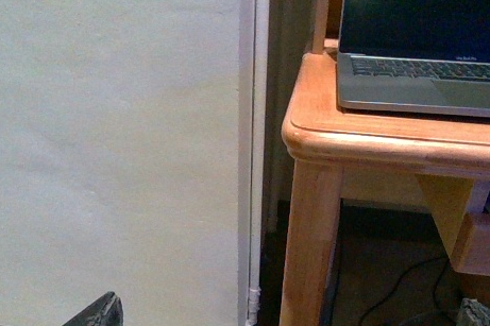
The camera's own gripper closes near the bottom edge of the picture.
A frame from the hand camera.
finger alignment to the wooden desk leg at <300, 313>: Right by 4.1 cm, then down by 21.9 cm.
